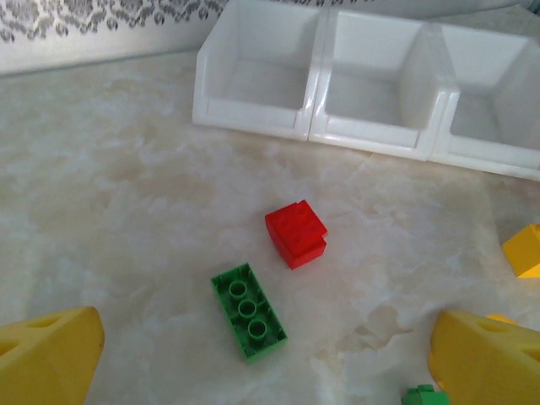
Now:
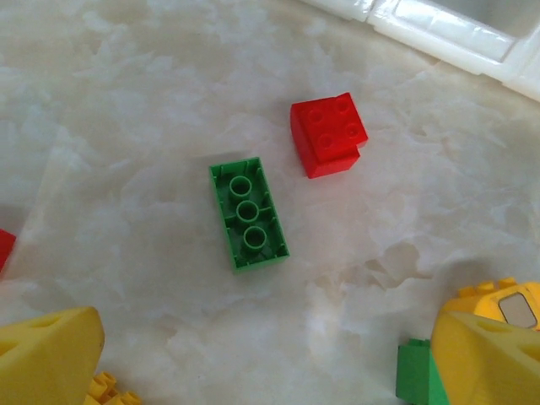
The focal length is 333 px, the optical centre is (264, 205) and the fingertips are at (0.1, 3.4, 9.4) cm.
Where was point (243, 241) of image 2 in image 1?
[248, 334]
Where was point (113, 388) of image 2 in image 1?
out of view
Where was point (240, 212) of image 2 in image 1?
[242, 310]
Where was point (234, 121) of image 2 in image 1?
[223, 237]
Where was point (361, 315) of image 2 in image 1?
[362, 378]
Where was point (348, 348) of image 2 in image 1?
out of view
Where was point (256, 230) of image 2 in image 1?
[257, 322]
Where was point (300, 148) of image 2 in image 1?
[279, 247]
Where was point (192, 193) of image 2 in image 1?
[200, 303]
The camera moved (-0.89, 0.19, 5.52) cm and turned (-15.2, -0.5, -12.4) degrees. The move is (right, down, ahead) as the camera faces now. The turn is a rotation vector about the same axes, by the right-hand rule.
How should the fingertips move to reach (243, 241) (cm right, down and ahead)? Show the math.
Match in image 1: (248, 334)
Lens distortion: small
With the camera's turn undone = (248, 334) rotated by (15.2, 0.5, 12.4) degrees = (235, 235)
Parallax in x = 235 − 243 = -8 px, too small to triangulate
Depth ≈ 18.7 cm
Right of the camera = (x − centre x) × depth / focal length = (243 − 264) × 18.7 / 333 = -1.2 cm
Down from the camera = (y − centre y) × depth / focal length = (241 − 205) × 18.7 / 333 = 2.0 cm
From the fingertips = (right, down, depth) − fingertips = (-1.2, 2.0, 18.7) − (0.1, 3.4, 9.4) = (-1.3, -1.4, 9.3) cm
Between the fingers? no
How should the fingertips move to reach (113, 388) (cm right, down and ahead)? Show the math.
Match in image 1: out of view, so can't triangulate
Depth ≈ 16.2 cm
Right of the camera = (x − centre x) × depth / focal length = (113 − 264) × 16.2 / 333 = -7.3 cm
Down from the camera = (y − centre y) × depth / focal length = (388 − 205) × 16.2 / 333 = 8.9 cm
From the fingertips = (right, down, depth) − fingertips = (-7.3, 8.9, 16.2) − (0.1, 3.4, 9.4) = (-7.4, 5.5, 6.8) cm
Between the fingers? no
